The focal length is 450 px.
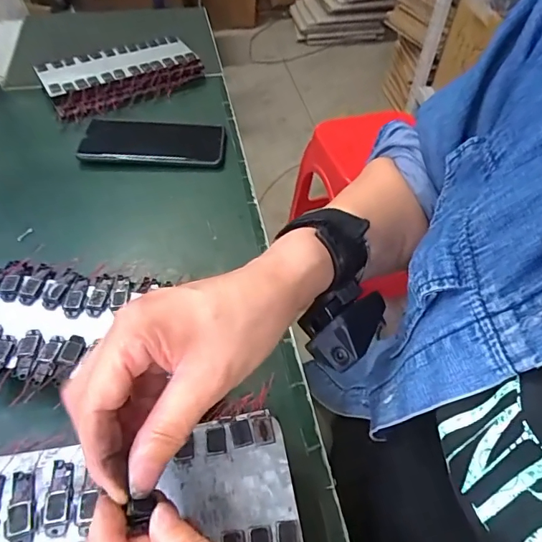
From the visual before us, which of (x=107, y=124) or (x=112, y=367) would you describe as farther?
(x=107, y=124)

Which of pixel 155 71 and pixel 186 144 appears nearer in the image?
pixel 186 144

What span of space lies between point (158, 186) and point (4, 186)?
17.4 centimetres

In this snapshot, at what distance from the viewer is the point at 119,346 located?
0.665ft

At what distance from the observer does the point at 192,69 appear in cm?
61.8

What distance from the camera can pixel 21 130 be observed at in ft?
1.80

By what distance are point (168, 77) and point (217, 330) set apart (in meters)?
0.50

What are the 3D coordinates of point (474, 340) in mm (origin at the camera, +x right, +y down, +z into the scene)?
(94, 32, 207)

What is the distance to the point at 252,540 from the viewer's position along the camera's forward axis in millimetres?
252

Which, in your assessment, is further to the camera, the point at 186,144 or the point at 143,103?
the point at 143,103

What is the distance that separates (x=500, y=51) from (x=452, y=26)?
1402mm

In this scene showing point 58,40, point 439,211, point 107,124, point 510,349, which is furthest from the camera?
point 58,40

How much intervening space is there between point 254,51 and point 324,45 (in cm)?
34.3

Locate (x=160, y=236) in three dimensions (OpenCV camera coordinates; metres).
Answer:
(-0.108, -0.033, 0.438)

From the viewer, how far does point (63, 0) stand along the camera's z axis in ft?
6.70

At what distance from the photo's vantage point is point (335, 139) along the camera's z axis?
1.14 meters

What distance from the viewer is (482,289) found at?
203mm

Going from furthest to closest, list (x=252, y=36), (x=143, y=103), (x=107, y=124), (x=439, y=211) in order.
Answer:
(x=252, y=36), (x=143, y=103), (x=107, y=124), (x=439, y=211)

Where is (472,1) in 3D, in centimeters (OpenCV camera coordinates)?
(54.7, -73.0, 122.5)

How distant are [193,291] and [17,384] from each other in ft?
0.61

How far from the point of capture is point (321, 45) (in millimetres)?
2165

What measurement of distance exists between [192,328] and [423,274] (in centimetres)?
11.6

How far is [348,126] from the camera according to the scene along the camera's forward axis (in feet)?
3.71
